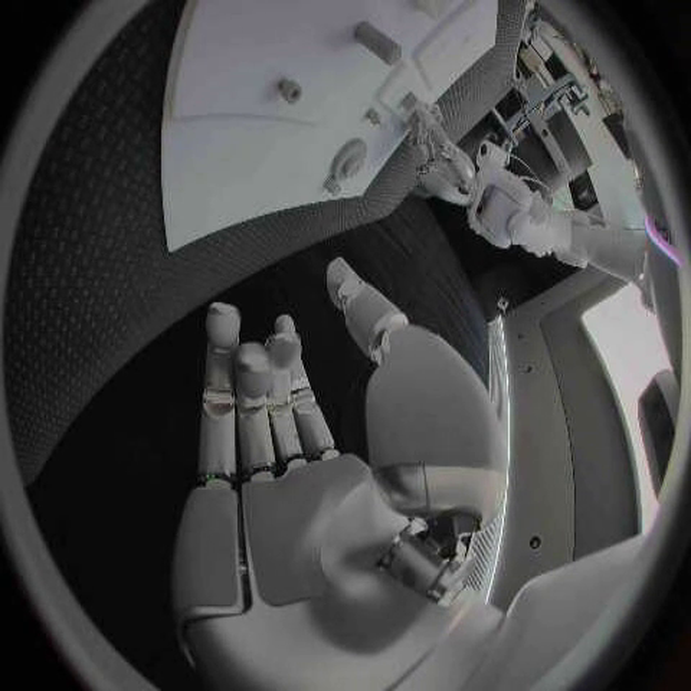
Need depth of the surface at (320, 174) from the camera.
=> 9.3 in
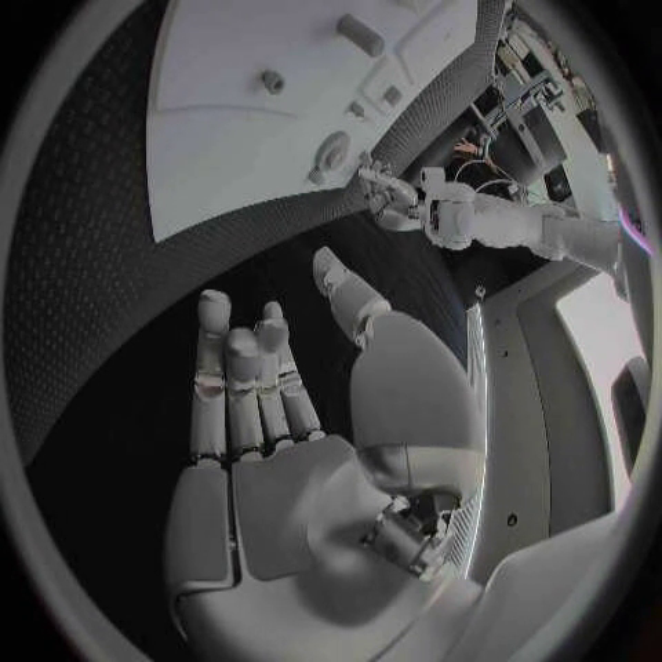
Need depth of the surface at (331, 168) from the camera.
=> 10.1 in
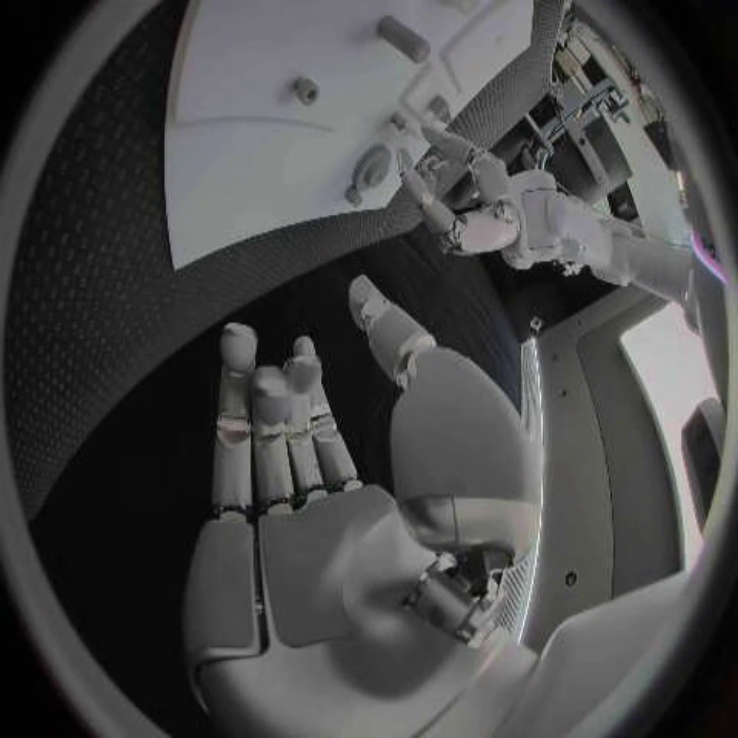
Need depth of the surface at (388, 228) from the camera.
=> 22.1 in
